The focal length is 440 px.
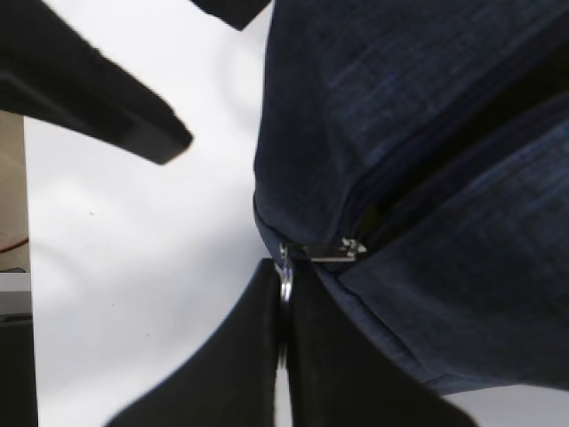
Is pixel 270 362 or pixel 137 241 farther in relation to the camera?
pixel 137 241

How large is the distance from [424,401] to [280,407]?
195mm

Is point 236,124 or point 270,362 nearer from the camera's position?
point 270,362

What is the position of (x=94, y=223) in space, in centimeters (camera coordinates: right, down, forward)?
(-12.0, 1.6, 27.5)

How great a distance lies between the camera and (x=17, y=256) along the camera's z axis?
1048mm

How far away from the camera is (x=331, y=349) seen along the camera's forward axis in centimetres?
7.6

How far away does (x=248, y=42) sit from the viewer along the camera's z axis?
0.325 meters

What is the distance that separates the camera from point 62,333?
0.252 meters

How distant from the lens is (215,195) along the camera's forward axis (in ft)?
0.924

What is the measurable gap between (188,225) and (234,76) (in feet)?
0.374

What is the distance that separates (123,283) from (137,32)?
0.187m

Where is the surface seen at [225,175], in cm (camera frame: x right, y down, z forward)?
(-4.0, -1.4, 28.7)

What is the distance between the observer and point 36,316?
0.836 ft

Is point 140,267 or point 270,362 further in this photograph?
point 140,267

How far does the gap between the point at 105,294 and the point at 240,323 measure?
0.666 ft

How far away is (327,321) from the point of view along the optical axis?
85mm

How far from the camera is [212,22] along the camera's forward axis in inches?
13.07
